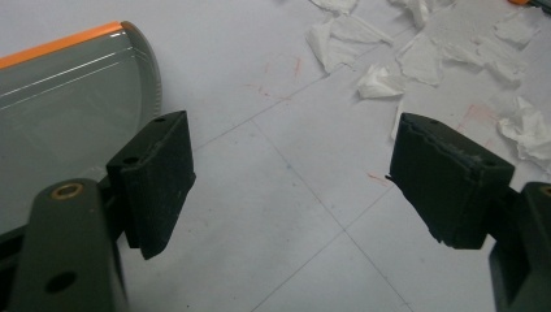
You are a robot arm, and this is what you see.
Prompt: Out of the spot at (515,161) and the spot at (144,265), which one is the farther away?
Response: the spot at (515,161)

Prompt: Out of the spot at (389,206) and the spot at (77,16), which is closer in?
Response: the spot at (389,206)

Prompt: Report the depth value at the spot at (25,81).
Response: approx. 179 millimeters

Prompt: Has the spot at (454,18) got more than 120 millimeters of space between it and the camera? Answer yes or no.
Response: yes

